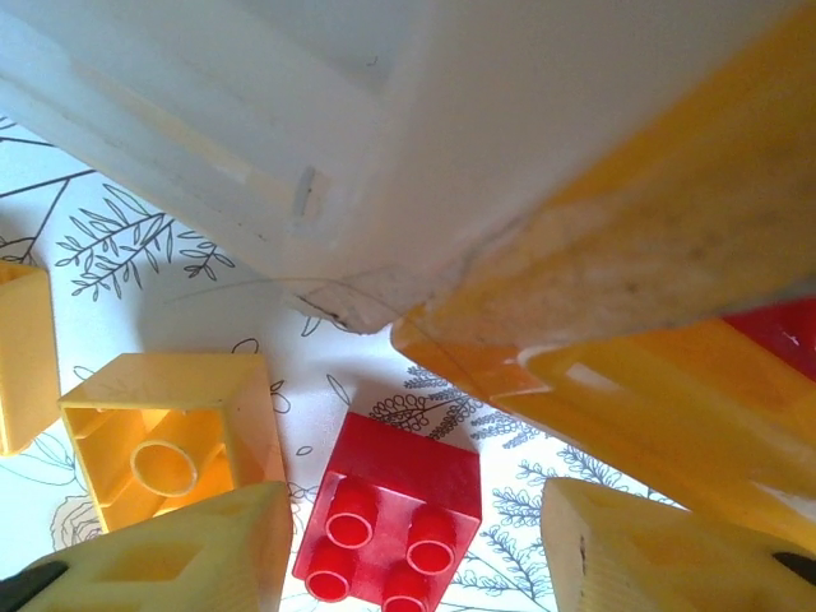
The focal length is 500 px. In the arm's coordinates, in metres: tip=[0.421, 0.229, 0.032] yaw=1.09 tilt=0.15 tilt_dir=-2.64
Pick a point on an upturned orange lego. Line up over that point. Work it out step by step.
Upturned orange lego: pixel (172, 440)
Going straight down, the gripper lands at: (419, 483)
Offset right in the picture ≈ -0.045 m
Offset up in the picture ≈ 0.011 m
Picture right, in the arm's axes = (cos(yaw), sin(yaw)) = (cos(1.09), sin(1.09)) = (0.462, 0.887)
Picture up, in the arm's axes = (-sin(yaw), cos(yaw)) = (-0.887, 0.462)
Move = offset right × picture right + offset up × picture up = -0.045 × (0.462, 0.887) + 0.011 × (-0.887, 0.462) = (-0.031, -0.035) m
Goal = tip + move = (0.421, 0.229) + (-0.031, -0.035) = (0.390, 0.194) m
Distance to move = √((-0.031)² + (-0.035)²) = 0.047 m
Already lined up (within 0.02 m)? 0.047 ≥ 0.02, so no
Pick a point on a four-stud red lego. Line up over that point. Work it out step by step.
Four-stud red lego: pixel (389, 517)
Going straight down, the gripper lands at: (419, 483)
Offset right in the picture ≈ -0.006 m
Offset up in the picture ≈ -0.006 m
Picture right, in the arm's axes = (cos(yaw), sin(yaw)) = (cos(1.09), sin(1.09)) = (0.462, 0.887)
Picture up, in the arm's axes = (-sin(yaw), cos(yaw)) = (-0.887, 0.462)
Move = offset right × picture right + offset up × picture up = -0.006 × (0.462, 0.887) + (-0.006) × (-0.887, 0.462) = (0.003, -0.008) m
Goal = tip + move = (0.421, 0.229) + (0.003, -0.008) = (0.424, 0.221) m
Distance to move = √(0.003² + (-0.008)²) = 0.009 m
Already lined up (within 0.02 m)? 0.009 < 0.02, so yes
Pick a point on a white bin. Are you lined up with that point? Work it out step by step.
White bin: pixel (383, 115)
Going straight down, the gripper lands at: (419, 483)
Offset right in the picture ≈ -0.007 m
Offset up in the picture ≈ 0.067 m
Picture right, in the arm's axes = (cos(yaw), sin(yaw)) = (cos(1.09), sin(1.09)) = (0.462, 0.887)
Picture up, in the arm's axes = (-sin(yaw), cos(yaw)) = (-0.887, 0.462)
Move = offset right × picture right + offset up × picture up = -0.007 × (0.462, 0.887) + 0.067 × (-0.887, 0.462) = (-0.063, 0.025) m
Goal = tip + move = (0.421, 0.229) + (-0.063, 0.025) = (0.358, 0.254) m
Distance to move = √((-0.063)² + 0.025²) = 0.068 m
Lined up (within 0.02 m)? 0.068 ≥ 0.02, so no
